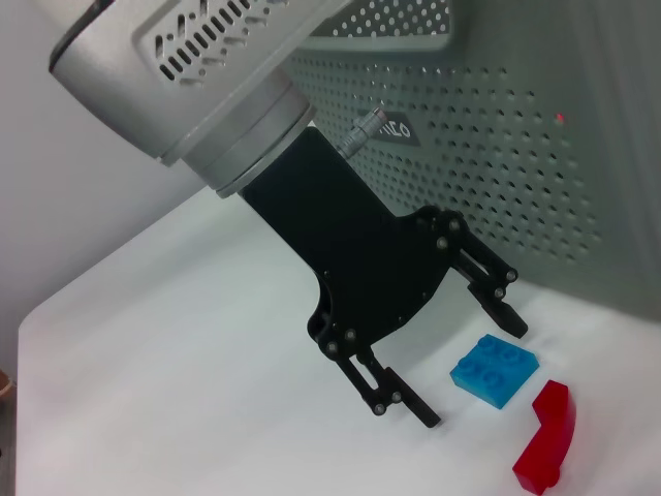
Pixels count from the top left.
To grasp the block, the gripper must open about 3 centimeters.
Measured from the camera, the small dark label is 35 centimeters away.
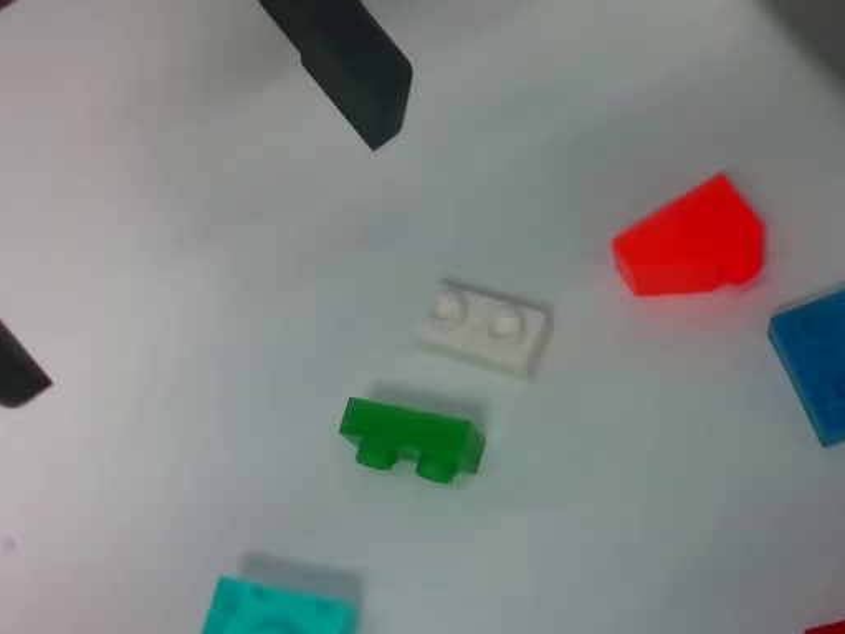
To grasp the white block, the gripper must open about 2 centimeters.
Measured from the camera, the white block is 25 centimeters away.
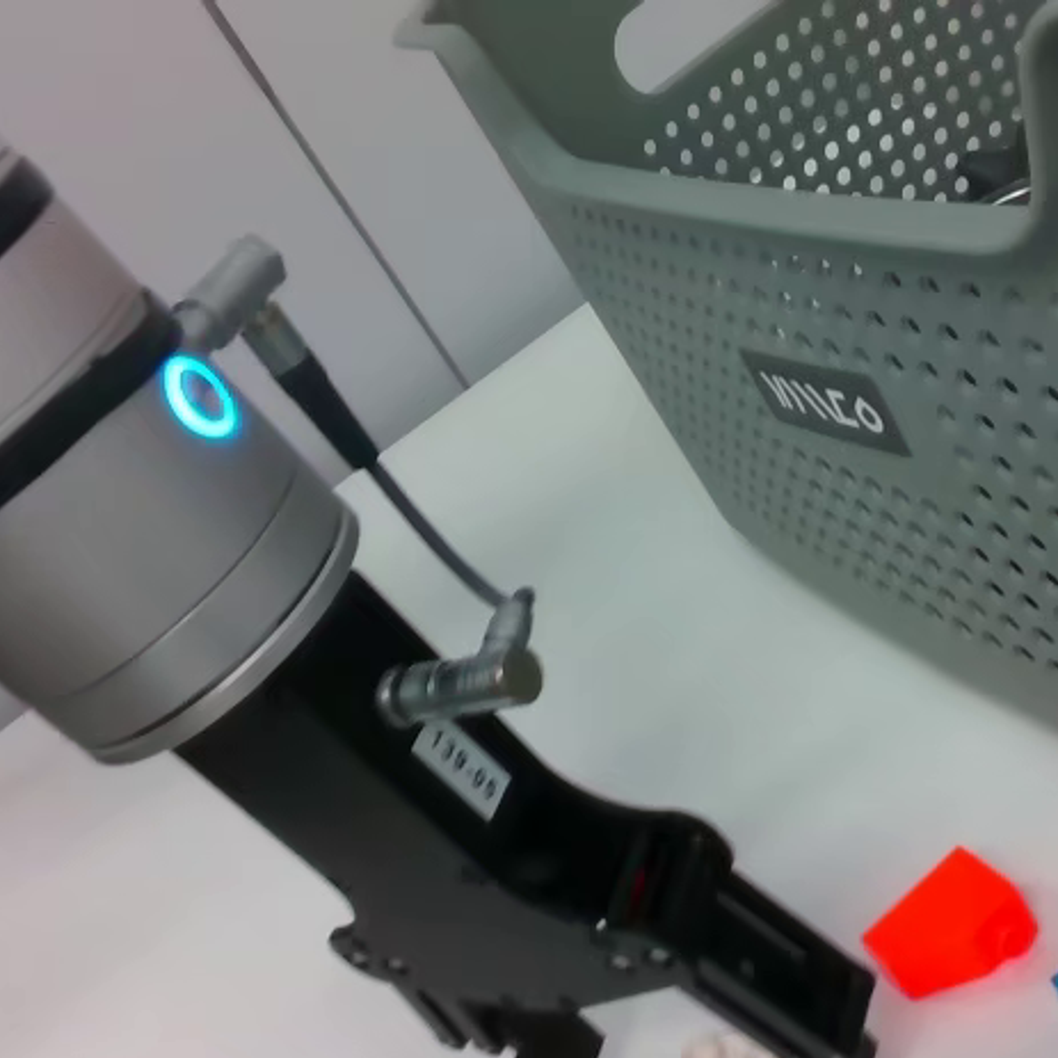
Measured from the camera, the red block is 29 centimeters away.
